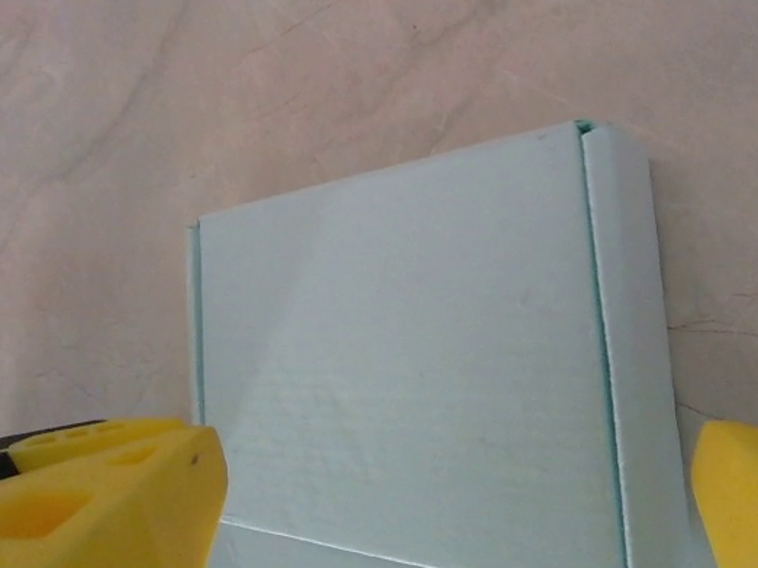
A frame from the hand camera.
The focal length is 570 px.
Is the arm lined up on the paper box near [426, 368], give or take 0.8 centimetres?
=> no
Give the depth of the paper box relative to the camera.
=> ~14.0 centimetres
